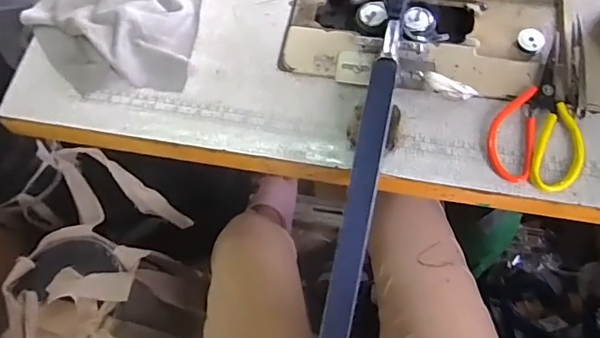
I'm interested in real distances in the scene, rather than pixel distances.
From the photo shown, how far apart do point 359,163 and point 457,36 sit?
206mm

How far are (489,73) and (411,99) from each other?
0.088 metres

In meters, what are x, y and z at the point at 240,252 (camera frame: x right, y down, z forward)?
(-0.072, 0.104, 0.641)

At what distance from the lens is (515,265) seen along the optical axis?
104.9 cm

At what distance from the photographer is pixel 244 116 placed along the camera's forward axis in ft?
1.713

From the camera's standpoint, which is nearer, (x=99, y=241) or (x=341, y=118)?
(x=341, y=118)

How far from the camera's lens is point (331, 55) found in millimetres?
530

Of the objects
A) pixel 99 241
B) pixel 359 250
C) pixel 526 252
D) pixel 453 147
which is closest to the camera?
pixel 359 250

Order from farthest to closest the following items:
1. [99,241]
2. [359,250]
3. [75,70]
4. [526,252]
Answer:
[526,252] → [99,241] → [75,70] → [359,250]

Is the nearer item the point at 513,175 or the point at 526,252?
the point at 513,175

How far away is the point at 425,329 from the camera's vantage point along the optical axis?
566 mm

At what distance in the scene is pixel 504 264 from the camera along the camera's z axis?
41.24 inches

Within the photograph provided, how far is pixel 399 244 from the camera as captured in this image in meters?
0.608

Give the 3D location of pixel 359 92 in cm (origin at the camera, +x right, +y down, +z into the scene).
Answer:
(6.4, -8.1, 51.0)

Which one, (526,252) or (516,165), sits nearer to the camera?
(516,165)

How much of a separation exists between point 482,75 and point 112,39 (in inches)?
15.41

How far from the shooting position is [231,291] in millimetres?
619

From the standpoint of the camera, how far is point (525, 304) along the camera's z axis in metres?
0.998

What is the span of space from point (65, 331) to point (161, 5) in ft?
1.750

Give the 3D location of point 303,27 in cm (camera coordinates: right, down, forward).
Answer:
(0.5, -16.0, 54.4)

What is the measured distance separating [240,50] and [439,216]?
1.071 feet

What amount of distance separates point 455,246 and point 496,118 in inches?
7.84

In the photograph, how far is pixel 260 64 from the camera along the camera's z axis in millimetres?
540
